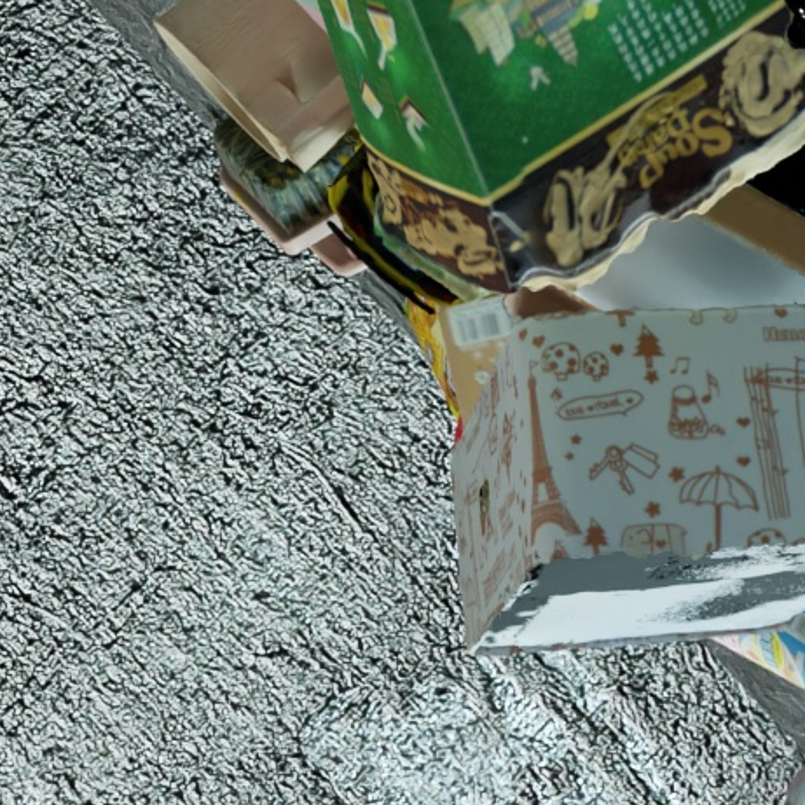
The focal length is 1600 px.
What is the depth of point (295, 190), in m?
0.822
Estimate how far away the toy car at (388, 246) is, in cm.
63.2
